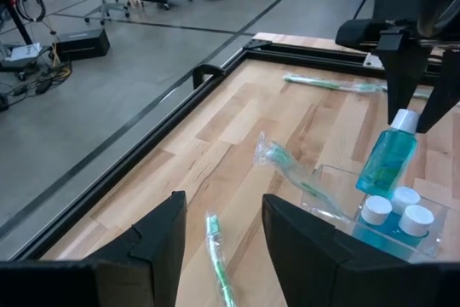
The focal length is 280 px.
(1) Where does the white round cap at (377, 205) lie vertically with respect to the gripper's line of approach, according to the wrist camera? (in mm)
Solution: down by 80 mm
